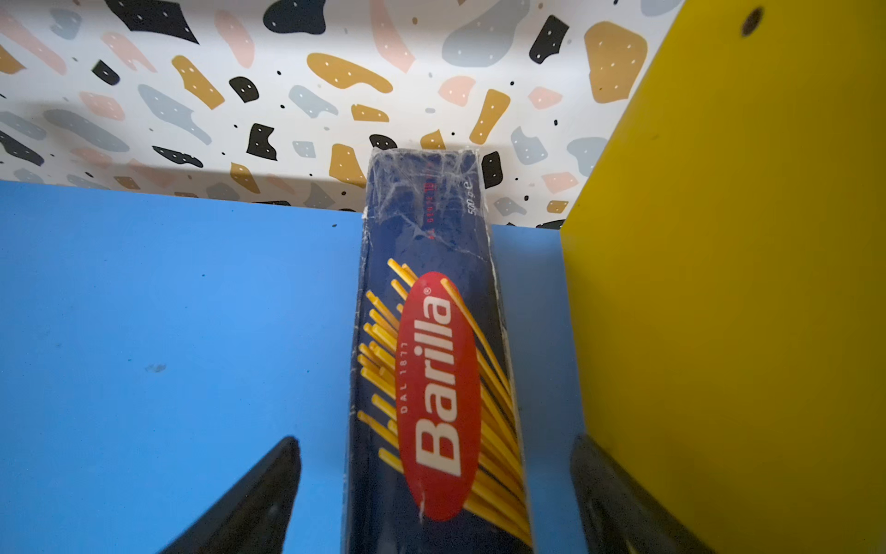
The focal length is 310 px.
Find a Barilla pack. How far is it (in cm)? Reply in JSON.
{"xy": [435, 462], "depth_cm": 10.5}
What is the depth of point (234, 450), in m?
0.143
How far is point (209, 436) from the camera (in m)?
0.146
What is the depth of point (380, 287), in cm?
14.0
